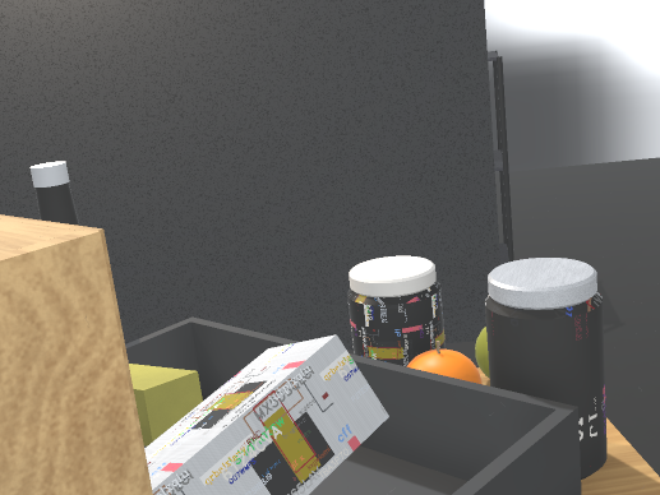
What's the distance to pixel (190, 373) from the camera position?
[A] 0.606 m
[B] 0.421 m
A
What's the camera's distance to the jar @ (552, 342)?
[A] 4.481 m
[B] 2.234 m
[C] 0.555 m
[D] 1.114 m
C
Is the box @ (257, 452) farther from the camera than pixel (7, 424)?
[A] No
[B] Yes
B
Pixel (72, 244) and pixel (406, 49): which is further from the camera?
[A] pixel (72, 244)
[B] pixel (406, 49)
B
